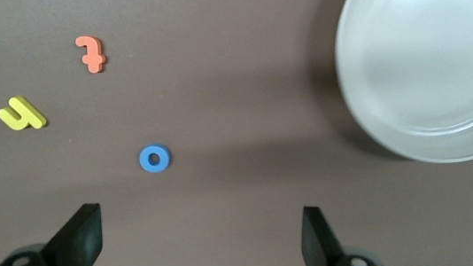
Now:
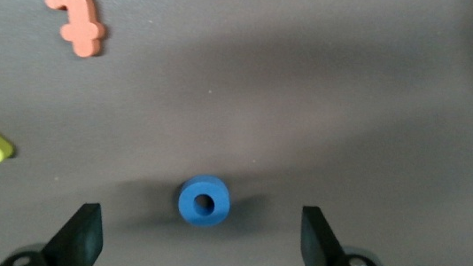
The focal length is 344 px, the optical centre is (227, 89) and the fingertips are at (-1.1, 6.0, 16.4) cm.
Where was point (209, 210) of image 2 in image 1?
[157, 162]
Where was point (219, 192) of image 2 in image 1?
[163, 153]
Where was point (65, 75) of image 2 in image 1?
[81, 82]
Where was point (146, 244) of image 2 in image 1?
[119, 181]
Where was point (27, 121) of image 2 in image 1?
[57, 106]
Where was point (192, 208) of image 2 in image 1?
[147, 161]
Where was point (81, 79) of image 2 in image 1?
[90, 84]
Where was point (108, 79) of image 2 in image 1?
[105, 85]
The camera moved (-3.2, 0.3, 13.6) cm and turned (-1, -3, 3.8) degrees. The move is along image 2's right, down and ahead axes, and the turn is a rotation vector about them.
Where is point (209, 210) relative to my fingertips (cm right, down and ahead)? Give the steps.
In image 1: (157, 162)
Lens distortion: small
With the camera's turn undone = (157, 162) rotated by (1, 3, -3.8) degrees = (180, 159)
Parallax in y = 159 - 210 = -51 px
Pixels from centre = 159 - 89 = 70 px
Depth = (focal length · move down - pixels from centre · move ahead) / parallax = (344 · 0.3 - 70 · 13.6) / (-51) = (103.2 - 952) / (-51) = -848.8 / (-51) = 16.6 cm
Right of the camera = (x - centre x) · depth / focal length = (209 - 227) · 16.6 / 344 = -0.9 cm
Down from the camera = (y - centre y) · depth / focal length = (210 - 89) · 16.6 / 344 = 5.8 cm
From the fingertips = (right, down, depth) - fingertips = (-0.9, 5.8, 16.6) - (-1.1, 6.0, 16.4) = (0.2, -0.2, 0.2) cm
If I closed now, would that point be between the fingertips? yes
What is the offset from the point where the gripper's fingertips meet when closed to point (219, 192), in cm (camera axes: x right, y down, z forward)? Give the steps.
In image 1: (163, 153)
Lens distortion: small
With the camera's turn undone = (163, 153) rotated by (1, 3, -3.8) degrees = (186, 150)
Parallax in y = 150 - 192 = -42 px
Pixels from centre = 150 - 89 = 61 px
Depth = (focal length · move down - pixels from centre · move ahead) / parallax = (344 · 0.3 - 61 · 13.6) / (-42) = (103.2 - 829.6) / (-42) = -726.4 / (-42) = 17.3 cm
Right of the camera = (x - centre x) · depth / focal length = (219 - 227) · 17.3 / 344 = -0.4 cm
Down from the camera = (y - centre y) · depth / focal length = (192 - 89) · 17.3 / 344 = 5.2 cm
From the fingertips = (right, down, depth) - fingertips = (-0.4, 5.2, 17.3) - (-1.1, 6.0, 16.4) = (0.7, -0.8, 0.9) cm
If I closed now, would that point be between the fingertips? maybe
